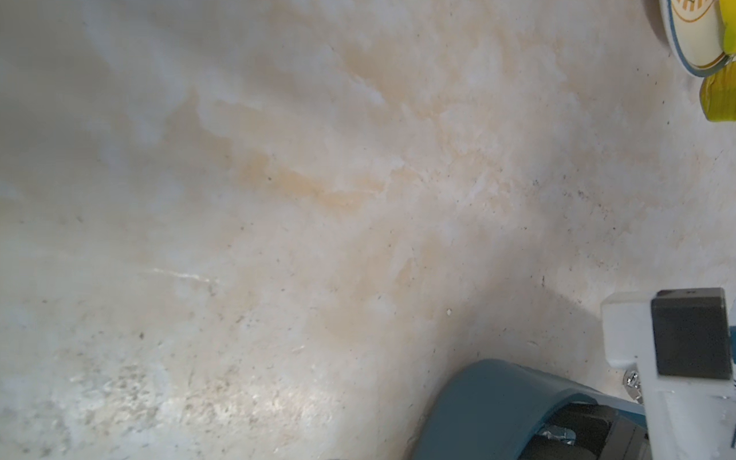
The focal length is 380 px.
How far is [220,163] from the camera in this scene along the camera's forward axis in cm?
14.1

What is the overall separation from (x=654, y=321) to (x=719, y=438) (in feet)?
0.193

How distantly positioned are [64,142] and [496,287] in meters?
0.210

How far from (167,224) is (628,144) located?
1.011ft

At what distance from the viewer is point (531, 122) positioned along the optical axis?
0.711 feet

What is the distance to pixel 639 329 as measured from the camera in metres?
0.135

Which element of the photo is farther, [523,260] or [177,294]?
[523,260]

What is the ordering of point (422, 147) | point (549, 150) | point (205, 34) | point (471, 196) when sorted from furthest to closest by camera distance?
point (549, 150) → point (471, 196) → point (422, 147) → point (205, 34)

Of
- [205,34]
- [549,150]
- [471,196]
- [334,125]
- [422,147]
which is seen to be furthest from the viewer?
[549,150]

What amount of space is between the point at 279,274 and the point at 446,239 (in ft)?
0.294

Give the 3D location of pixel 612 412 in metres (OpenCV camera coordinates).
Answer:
(0.132, 0.092, 0.189)

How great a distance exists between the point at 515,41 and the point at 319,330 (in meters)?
0.168

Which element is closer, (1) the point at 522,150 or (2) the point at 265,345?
(2) the point at 265,345

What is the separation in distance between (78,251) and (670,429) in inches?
8.58

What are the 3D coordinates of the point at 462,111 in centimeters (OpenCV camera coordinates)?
(4.8, -5.4, 18.9)

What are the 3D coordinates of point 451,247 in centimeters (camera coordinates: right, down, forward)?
(4.7, 1.0, 20.6)

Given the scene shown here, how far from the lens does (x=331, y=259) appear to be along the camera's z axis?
0.561 ft

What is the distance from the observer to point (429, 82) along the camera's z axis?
0.176 m

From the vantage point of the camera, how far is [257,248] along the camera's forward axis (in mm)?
154

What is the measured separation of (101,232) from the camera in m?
0.129

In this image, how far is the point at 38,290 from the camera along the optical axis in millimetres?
124

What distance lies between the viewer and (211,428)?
16.0 cm
